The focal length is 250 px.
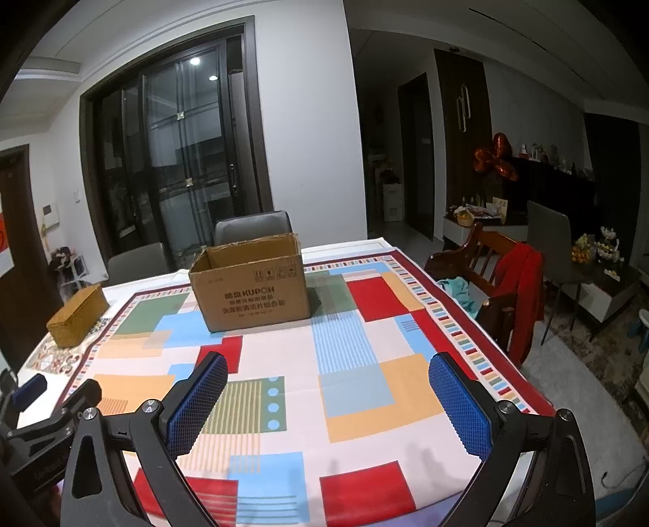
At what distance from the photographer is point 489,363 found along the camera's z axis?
1.125 feet

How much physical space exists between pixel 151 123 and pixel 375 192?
3117 millimetres

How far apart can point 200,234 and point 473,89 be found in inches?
116.88

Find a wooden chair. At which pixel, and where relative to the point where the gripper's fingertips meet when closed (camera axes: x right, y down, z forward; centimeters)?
(490, 279), offset (56.1, -3.4, 61.0)

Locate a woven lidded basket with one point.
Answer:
(77,322)

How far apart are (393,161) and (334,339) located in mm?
3650

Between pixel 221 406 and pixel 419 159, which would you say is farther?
pixel 419 159

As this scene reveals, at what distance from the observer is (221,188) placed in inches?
59.05

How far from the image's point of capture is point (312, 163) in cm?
140.0

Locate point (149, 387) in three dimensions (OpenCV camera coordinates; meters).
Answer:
(-0.341, 0.206, 0.352)

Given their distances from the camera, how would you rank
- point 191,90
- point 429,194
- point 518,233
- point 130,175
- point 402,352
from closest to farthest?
point 402,352, point 191,90, point 130,175, point 518,233, point 429,194

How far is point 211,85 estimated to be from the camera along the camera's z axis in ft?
3.75

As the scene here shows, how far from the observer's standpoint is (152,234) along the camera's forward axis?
5.224 ft

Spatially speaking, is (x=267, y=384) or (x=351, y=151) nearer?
(x=267, y=384)

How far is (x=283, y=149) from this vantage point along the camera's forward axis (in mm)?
1338

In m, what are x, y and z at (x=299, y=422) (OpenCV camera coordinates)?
(-0.040, 0.199, 0.306)

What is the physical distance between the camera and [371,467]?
0.23 metres

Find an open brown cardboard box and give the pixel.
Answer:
(252,294)

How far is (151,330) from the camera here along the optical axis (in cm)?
52.2

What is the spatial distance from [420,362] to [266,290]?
1.018 feet

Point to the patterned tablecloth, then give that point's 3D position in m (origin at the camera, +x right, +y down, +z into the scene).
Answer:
(353, 389), at (0.038, 0.166, 0.351)
